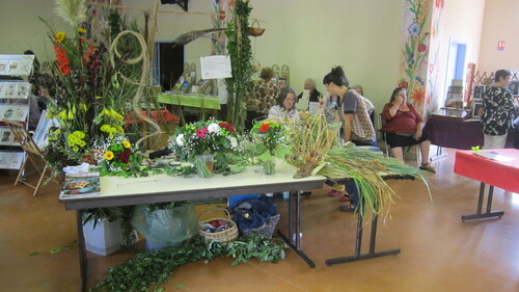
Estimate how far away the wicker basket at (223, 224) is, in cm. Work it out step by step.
Edges: (198, 231), (238, 231)
Physical size ≈ 31.8 cm
Size in the image = 238 − 198 = 40 px
Focal length ≈ 400 px
Distance = focal length × physical size ÷ size in the image = 400 × 31.8 ÷ 40 = 318.0 cm
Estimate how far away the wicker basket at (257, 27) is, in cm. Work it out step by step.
Edges: (256, 18), (256, 37)
Physical size ≈ 19.6 cm
Size in the image = 37 − 18 = 19 px
Distance = focal length × physical size ÷ size in the image = 400 × 19.6 ÷ 19 = 412.6 cm
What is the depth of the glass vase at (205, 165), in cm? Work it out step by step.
Edges: (204, 154), (204, 177)
Physical size ≈ 16.7 cm
Size in the image = 177 − 154 = 23 px
Distance = focal length × physical size ÷ size in the image = 400 × 16.7 ÷ 23 = 290.4 cm
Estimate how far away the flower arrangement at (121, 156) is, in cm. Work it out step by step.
Edges: (97, 156), (142, 156)
Physical size ≈ 33.0 cm
Size in the image = 142 − 97 = 45 px
Distance = focal length × physical size ÷ size in the image = 400 × 33.0 ÷ 45 = 293.3 cm
